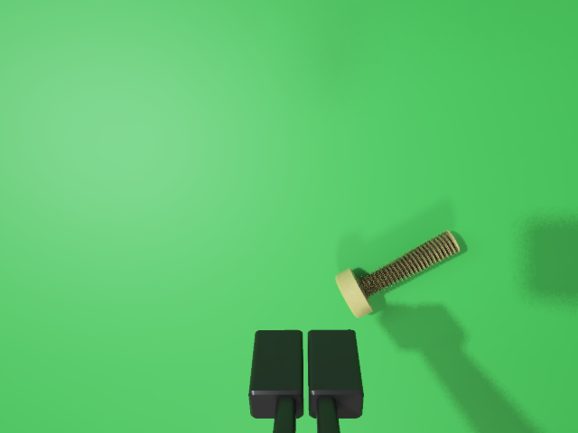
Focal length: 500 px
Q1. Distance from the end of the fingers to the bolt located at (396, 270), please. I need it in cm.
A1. about 6.0 cm

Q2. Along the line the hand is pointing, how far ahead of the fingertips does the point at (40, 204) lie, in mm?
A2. about 74 mm

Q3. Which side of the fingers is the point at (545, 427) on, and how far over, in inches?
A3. right by 3.1 in

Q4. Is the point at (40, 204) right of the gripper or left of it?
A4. left

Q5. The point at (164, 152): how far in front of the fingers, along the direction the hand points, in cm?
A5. about 8.0 cm

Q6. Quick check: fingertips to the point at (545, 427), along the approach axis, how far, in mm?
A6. about 31 mm

